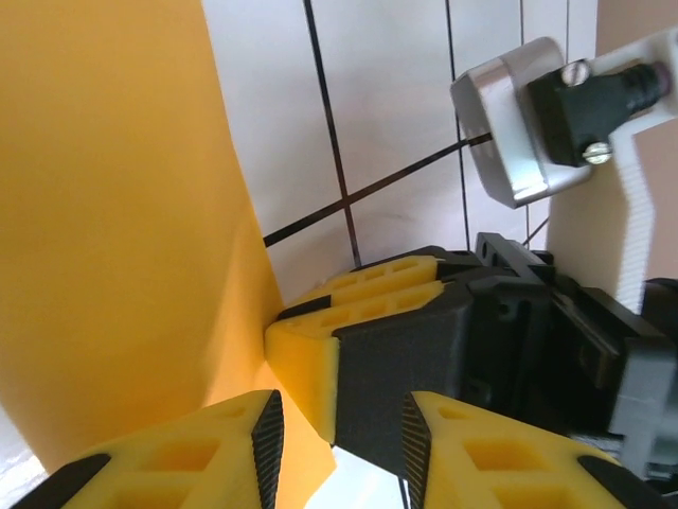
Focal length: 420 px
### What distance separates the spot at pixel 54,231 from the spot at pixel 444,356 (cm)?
10.3cm.

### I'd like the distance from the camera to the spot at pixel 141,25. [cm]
10.9cm.

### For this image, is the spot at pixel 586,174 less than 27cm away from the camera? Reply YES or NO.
YES.

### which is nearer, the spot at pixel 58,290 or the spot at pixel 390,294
The spot at pixel 58,290.

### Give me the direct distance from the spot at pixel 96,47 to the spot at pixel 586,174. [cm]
13.0cm.

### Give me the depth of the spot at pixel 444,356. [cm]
11.2cm.

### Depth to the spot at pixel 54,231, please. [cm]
10.0cm.

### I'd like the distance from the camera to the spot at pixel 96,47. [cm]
10.2cm.

